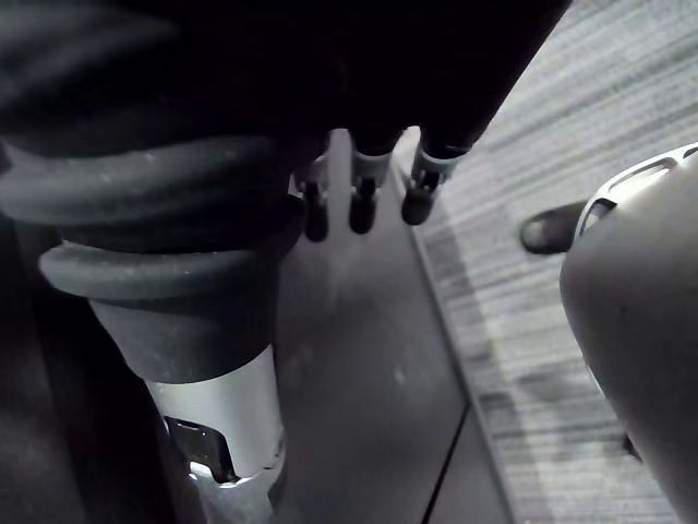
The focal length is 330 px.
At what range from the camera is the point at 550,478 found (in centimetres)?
55.2

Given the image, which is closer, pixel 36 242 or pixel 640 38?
pixel 36 242

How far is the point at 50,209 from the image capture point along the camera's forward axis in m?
0.046

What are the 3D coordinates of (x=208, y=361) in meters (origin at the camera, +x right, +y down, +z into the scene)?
(-0.025, 0.017, 0.063)

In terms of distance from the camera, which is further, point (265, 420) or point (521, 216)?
point (521, 216)

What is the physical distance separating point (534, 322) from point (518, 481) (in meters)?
0.284

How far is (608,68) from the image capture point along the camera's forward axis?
1.584 ft

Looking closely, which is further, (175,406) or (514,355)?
(514,355)

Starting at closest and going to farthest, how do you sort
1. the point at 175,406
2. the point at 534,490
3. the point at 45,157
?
the point at 45,157
the point at 175,406
the point at 534,490

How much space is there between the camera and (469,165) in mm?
589

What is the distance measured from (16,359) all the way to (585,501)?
73.9 cm

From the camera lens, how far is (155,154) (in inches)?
1.74

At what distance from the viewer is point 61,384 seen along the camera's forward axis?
88mm

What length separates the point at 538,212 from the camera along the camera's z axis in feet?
1.769

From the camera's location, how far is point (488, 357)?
590 mm

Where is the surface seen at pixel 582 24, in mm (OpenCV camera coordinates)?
(366, -377, 495)

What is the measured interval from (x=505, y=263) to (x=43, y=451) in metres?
0.607

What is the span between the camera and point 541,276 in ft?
1.778

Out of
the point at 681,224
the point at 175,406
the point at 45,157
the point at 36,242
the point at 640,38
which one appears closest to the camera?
the point at 45,157

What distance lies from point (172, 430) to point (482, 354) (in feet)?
1.994

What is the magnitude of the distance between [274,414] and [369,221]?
12.1 cm

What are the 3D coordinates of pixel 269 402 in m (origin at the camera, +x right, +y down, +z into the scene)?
(-0.017, 0.030, 0.078)

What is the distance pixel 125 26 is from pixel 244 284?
0.037m
